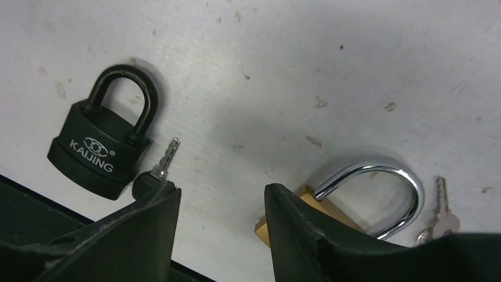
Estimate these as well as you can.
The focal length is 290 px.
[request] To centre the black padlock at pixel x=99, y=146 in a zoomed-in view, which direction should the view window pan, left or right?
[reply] Left
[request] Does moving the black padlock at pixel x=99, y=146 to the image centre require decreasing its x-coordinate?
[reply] No
